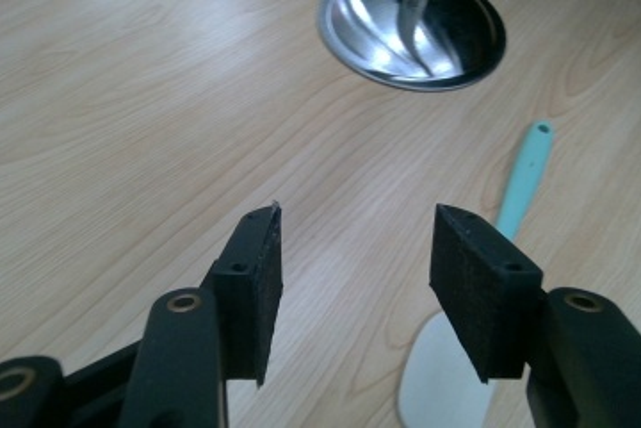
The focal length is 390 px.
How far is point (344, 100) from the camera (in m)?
0.262
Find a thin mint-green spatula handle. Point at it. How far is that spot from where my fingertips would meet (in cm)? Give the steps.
Where the fingertips would meet: at (350, 239), depth: about 11.4 cm
Thin mint-green spatula handle: at (533, 156), depth: about 23.8 cm
Ahead = object depth - fingertip depth = 23.8 - 11.4 = 12.4 cm
Right of the fingertips: about 12.4 cm
Down from the fingertips: about -4.3 cm
Straight-line distance = sqrt(ahead^2 + right^2 + down^2) = sqrt(12.4^2 + 12.4^2 + (-4.3)^2) = 18.1 cm
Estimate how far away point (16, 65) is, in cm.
26.1
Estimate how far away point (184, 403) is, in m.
0.049
